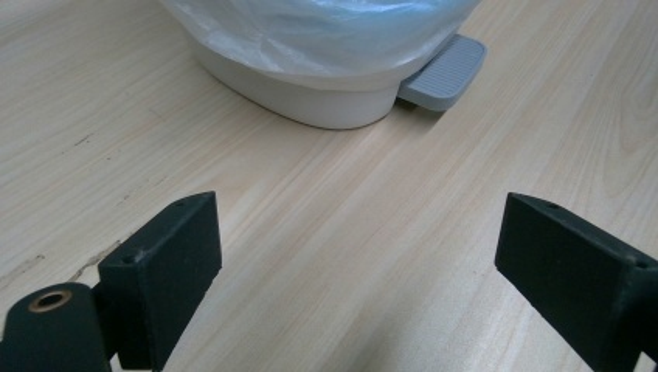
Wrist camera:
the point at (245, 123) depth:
22.4 cm
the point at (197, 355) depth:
14.9 cm
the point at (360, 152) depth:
21.2 cm
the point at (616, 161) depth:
21.2 cm
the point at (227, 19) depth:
14.9 cm
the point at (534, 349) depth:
15.3 cm
